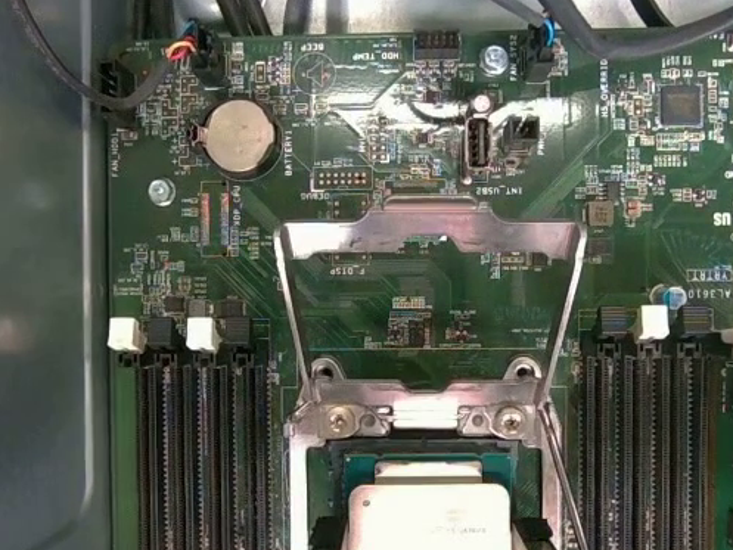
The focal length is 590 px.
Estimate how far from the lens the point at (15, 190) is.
Roughly 0.138 m.
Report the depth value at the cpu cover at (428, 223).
Roughly 0.162 m.
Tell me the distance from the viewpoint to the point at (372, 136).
Roughly 0.167 m.
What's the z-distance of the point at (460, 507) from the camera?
Roughly 0.149 m.
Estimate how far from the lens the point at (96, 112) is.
Roughly 0.170 m.
